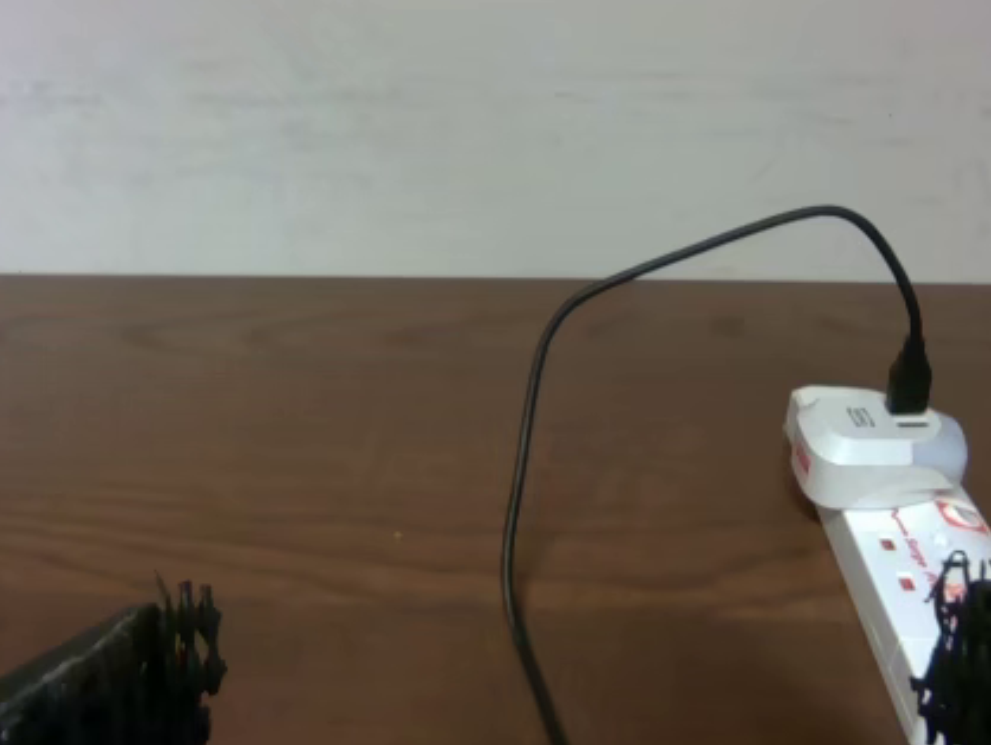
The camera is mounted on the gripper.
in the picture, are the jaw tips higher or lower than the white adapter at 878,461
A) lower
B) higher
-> A
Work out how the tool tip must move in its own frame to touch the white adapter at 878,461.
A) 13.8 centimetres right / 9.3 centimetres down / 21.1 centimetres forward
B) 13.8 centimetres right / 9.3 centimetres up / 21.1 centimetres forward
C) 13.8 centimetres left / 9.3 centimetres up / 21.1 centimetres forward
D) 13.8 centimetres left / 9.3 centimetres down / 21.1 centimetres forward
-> A
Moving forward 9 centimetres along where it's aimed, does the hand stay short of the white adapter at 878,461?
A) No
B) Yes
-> B
